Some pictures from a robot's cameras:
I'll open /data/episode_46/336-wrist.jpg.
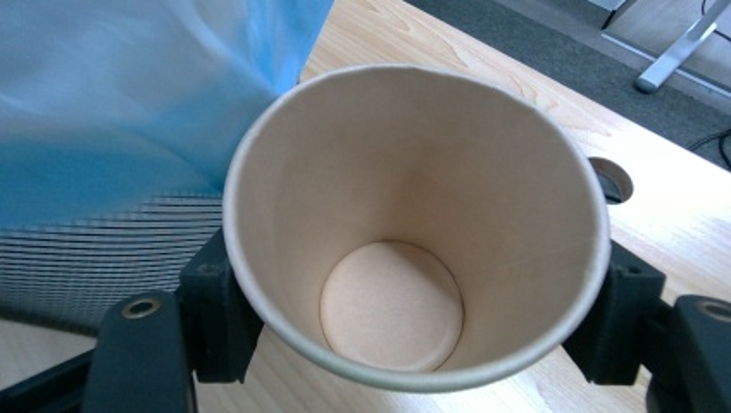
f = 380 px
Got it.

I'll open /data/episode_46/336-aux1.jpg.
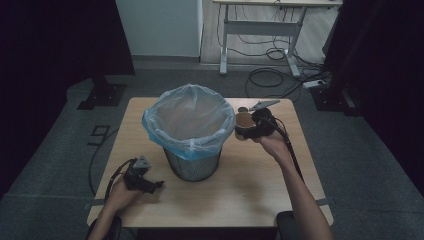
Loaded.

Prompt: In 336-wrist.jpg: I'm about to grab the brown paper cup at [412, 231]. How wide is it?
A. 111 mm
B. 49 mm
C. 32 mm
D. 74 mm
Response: D

